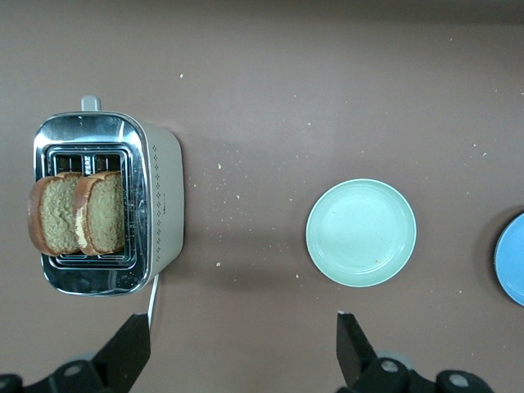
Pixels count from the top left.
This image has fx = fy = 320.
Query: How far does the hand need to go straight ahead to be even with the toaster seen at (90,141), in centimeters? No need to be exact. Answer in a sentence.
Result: The forward offset of the toaster seen at (90,141) from the gripper's fingertips along the gripper's axis is 25 cm.
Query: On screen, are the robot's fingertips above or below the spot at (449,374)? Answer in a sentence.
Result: In the image, the robot's fingertips are above the spot at (449,374).
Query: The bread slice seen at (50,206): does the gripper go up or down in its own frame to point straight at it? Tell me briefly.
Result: Go up.
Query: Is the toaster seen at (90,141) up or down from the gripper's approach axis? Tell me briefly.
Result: Shift up.
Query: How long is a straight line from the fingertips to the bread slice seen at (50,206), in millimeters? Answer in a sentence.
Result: The bread slice seen at (50,206) is located 341 mm from the end effector's fingertips.
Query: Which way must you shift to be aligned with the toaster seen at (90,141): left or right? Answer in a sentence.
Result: For alignment with the toaster seen at (90,141), the direction of travel is left.
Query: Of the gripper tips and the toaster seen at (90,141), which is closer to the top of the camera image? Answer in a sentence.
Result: The toaster seen at (90,141) is nearer the top of the camera image than the gripper tips.
